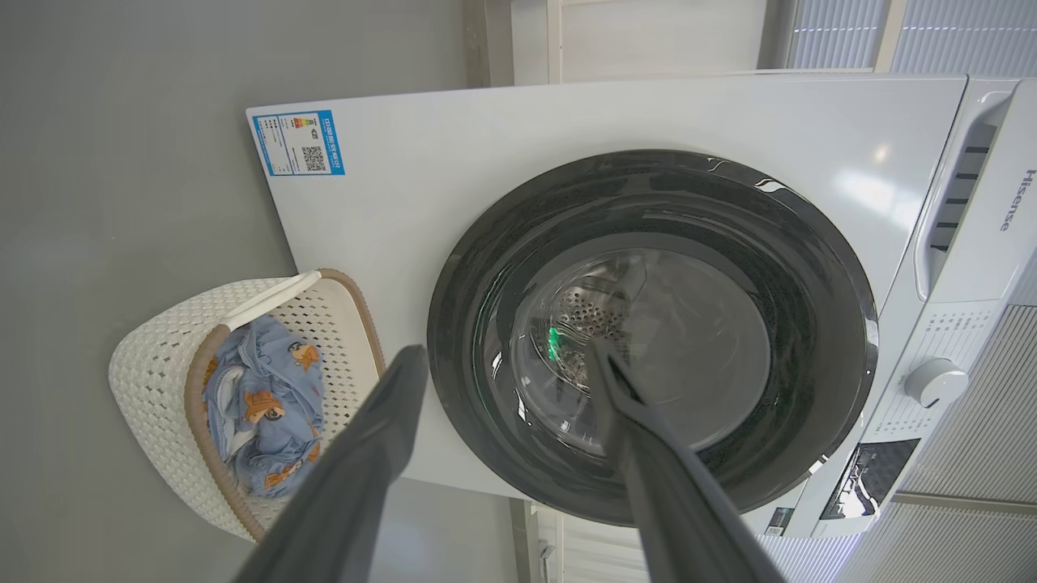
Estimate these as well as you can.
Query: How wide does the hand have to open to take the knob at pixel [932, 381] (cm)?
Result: 5
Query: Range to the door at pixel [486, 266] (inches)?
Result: 16
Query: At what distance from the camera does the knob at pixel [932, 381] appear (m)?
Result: 0.37
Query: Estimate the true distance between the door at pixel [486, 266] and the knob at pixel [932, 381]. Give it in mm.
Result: 450
